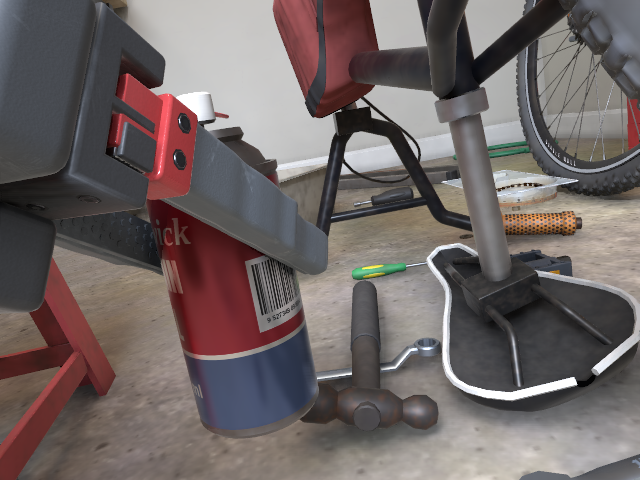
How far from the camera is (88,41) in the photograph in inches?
3.87

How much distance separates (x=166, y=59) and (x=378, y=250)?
167.9cm

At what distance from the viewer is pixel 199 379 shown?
200 millimetres

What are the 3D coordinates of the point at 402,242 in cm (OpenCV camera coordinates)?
(14.1, 0.4, 86.7)

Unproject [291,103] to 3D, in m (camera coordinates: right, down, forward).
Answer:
(-0.123, -0.590, 2.195)

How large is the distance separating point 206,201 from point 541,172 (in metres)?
1.366

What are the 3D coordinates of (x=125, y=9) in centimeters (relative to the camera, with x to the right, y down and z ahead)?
(-79.9, -94.7, 208.7)

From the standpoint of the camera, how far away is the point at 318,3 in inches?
20.48

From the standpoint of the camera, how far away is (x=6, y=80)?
0.081 m

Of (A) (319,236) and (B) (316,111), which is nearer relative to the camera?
(A) (319,236)

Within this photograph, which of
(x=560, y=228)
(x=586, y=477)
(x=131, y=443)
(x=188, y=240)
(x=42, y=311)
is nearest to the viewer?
(x=188, y=240)

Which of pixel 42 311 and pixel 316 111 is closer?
pixel 42 311

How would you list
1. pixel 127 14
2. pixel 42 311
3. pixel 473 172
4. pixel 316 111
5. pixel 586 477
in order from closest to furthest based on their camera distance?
pixel 586 477 < pixel 473 172 < pixel 42 311 < pixel 316 111 < pixel 127 14

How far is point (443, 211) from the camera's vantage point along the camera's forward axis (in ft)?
2.507

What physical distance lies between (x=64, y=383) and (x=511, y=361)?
351 millimetres

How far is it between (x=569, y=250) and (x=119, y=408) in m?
0.564

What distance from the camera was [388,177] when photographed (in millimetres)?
1581

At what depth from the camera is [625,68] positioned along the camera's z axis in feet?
0.571

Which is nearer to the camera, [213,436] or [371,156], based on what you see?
[213,436]

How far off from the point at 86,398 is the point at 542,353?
1.344 ft

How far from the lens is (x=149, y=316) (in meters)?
0.711

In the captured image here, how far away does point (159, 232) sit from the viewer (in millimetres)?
189
